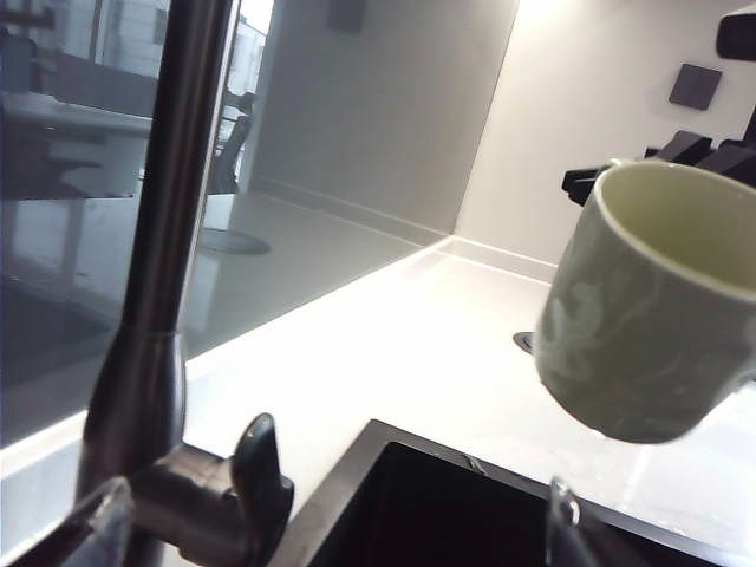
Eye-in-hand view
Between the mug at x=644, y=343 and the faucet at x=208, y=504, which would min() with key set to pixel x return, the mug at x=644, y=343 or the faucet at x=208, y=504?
the faucet

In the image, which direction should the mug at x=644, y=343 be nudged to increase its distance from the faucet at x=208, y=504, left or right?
right

